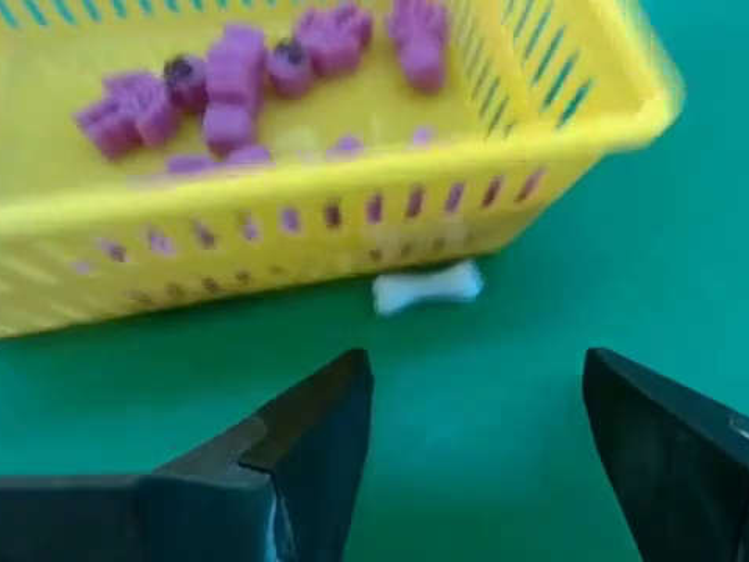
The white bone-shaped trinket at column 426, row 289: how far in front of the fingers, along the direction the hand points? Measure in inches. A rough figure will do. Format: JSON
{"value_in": 1}
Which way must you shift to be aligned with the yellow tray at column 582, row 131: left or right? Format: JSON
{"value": "right"}
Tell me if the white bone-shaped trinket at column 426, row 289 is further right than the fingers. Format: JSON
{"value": false}
